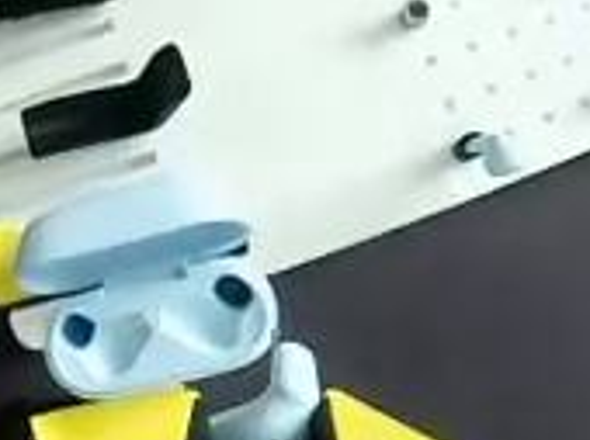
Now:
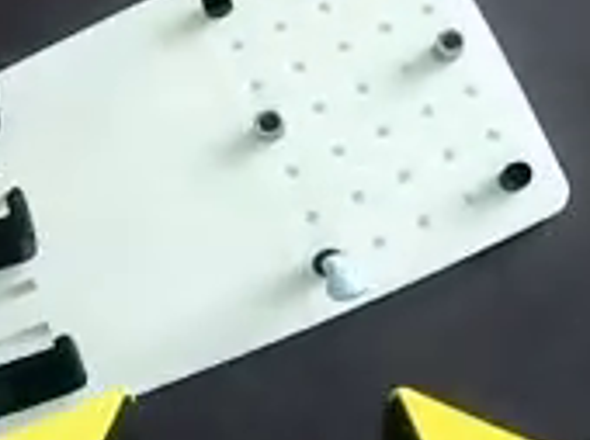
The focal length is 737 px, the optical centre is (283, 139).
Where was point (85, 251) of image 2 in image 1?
[221, 122]
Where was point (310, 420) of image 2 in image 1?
[438, 305]
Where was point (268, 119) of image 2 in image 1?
[417, 7]
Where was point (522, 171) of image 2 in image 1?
out of view
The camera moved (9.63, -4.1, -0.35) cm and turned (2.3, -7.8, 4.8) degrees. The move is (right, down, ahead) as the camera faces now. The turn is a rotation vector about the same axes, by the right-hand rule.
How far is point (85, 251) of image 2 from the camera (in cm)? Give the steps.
Match in image 1: (221, 122)
Lens distortion: too large to triangulate
Depth ≈ 30.0 cm
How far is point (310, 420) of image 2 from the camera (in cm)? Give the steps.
Match in image 1: (438, 305)
Lens distortion: too large to triangulate
Depth ≈ 27.8 cm
